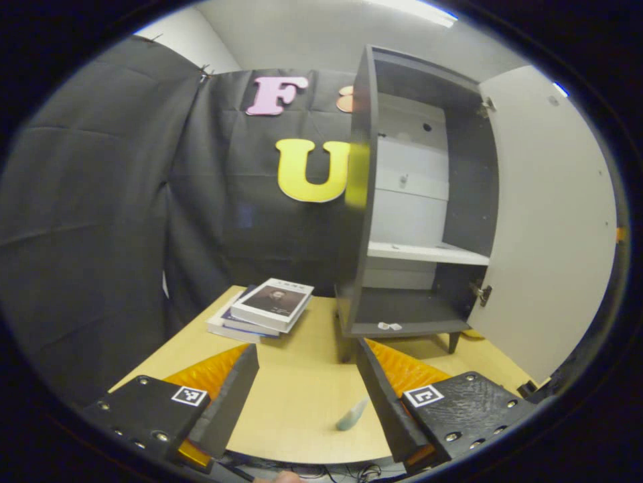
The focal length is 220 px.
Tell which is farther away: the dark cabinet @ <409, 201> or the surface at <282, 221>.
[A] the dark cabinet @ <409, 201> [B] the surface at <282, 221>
B

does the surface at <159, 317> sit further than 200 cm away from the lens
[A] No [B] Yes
A

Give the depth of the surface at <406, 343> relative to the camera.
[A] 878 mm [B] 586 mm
B

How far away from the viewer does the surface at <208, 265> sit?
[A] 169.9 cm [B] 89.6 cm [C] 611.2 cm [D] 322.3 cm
B

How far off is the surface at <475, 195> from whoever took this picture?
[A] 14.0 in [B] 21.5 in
B

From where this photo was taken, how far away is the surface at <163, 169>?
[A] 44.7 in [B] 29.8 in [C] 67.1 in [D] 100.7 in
B

